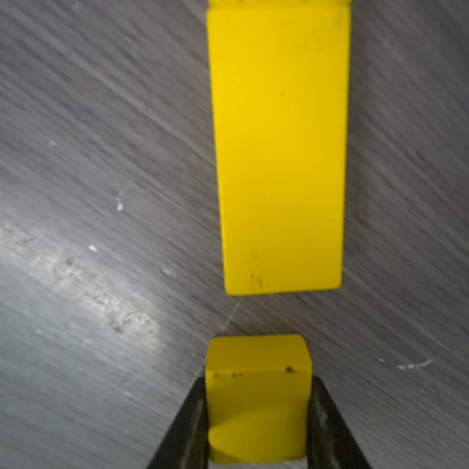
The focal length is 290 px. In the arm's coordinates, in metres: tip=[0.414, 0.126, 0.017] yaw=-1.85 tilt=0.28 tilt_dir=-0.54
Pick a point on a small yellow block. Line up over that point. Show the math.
Small yellow block: at (258, 405)
Where the gripper would land: (266, 390)
Gap right in the image: about -0.003 m
Gap up in the image: about 0.006 m, after correcting for the viewing angle (in raw pixels, the point is below the landing spot)
Image right, in the arm's axes = (cos(yaw), sin(yaw)) = (cos(-1.85), sin(-1.85)) = (-0.276, -0.961)
Image up, in the arm's axes = (-sin(yaw), cos(yaw)) = (0.961, -0.276)
Move = gap right * image right + gap up * image up = -0.003 * (-0.276, -0.961) + 0.006 * (0.961, -0.276) = (0.007, 0.001) m
Goal = tip + move = (0.414, 0.126) + (0.007, 0.001) = (0.421, 0.127) m
Length of the move = sqrt(0.007^2 + 0.001^2) = 0.007 m
Lined up to begin with (within 0.02 m)? 0.007 < 0.02, so yes
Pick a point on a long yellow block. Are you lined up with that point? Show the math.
Long yellow block: at (279, 151)
Where the gripper would land: (266, 390)
Gap right in the image: about 0.002 m
Gap up in the image: about 0.070 m
Image right, in the arm's axes = (cos(yaw), sin(yaw)) = (cos(-1.85), sin(-1.85)) = (-0.276, -0.961)
Image up, in the arm's axes = (-sin(yaw), cos(yaw)) = (0.961, -0.276)
Move = gap right * image right + gap up * image up = 0.002 * (-0.276, -0.961) + 0.070 * (0.961, -0.276) = (0.067, -0.021) m
Goal = tip + move = (0.414, 0.126) + (0.067, -0.021) = (0.481, 0.105) m
Length of the move = sqrt(0.067^2 + (-0.021)^2) = 0.070 m
Lined up (within 0.02 m)? 0.070 >= 0.02, so no
